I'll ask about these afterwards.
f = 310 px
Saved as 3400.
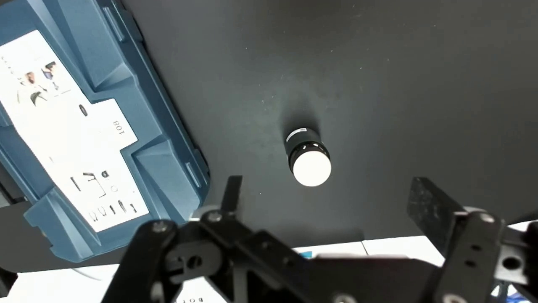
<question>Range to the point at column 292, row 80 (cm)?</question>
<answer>51 centimetres</answer>
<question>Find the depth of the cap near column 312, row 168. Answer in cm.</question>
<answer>44 centimetres</answer>
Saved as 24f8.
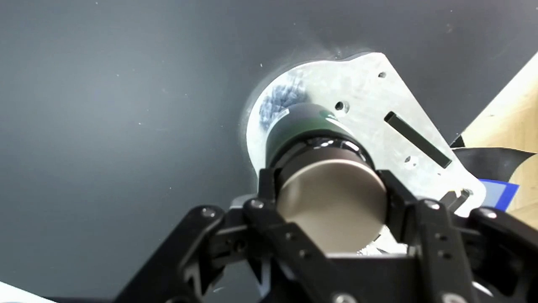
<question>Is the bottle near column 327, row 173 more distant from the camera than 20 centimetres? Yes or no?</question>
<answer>No</answer>
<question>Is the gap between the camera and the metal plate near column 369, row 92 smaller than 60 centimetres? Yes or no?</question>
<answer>Yes</answer>
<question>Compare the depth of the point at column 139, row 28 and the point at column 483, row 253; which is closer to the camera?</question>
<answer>The point at column 483, row 253</answer>
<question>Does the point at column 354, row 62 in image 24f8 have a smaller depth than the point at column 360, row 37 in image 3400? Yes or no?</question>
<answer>Yes</answer>
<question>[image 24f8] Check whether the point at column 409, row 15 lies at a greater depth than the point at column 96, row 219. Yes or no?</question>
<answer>No</answer>
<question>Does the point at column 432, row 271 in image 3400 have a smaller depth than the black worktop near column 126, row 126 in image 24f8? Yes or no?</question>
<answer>Yes</answer>
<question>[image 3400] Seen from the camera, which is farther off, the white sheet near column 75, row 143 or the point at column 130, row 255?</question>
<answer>The white sheet near column 75, row 143</answer>
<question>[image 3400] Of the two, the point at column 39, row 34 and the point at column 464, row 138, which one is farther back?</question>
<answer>The point at column 464, row 138</answer>
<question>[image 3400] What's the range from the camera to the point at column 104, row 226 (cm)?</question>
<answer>50 centimetres</answer>
